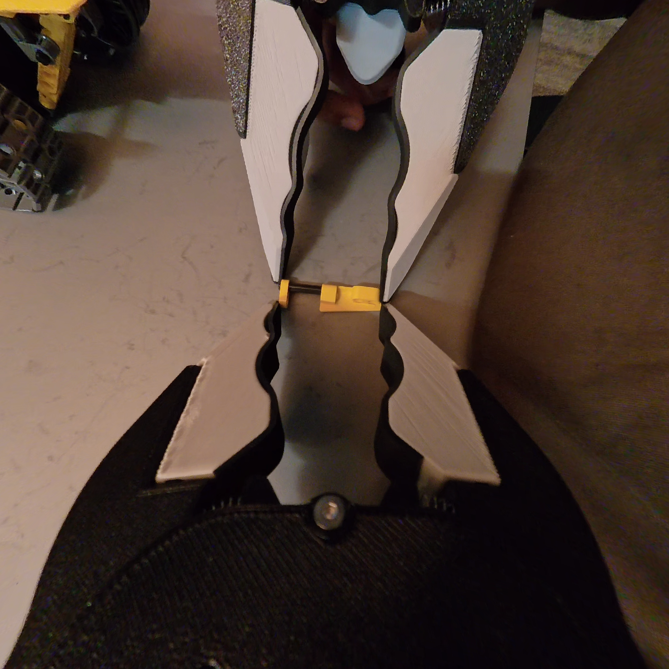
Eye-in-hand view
### Is the point at (18, 292) further back in the scene than the point at (524, 450)? Yes or no?
yes

### For this image, determine the depth of the point at (318, 484).
5.3 in

### Camera-to-point at (398, 262) range?
5.3 in

### From this vantage point, how far off is the point at (375, 450)?
3.2 in

